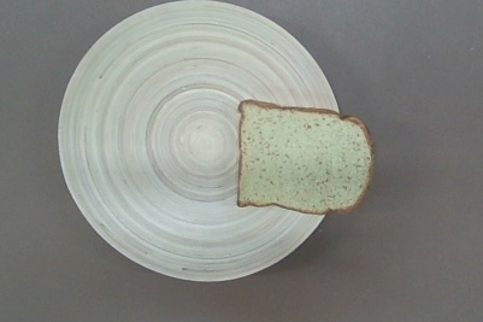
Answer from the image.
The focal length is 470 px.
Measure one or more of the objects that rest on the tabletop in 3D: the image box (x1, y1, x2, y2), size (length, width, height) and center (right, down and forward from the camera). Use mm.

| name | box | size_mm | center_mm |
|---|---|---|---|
| white round plate | [59, 0, 337, 281] | [290, 275, 38] | [-49, -18, 517] |

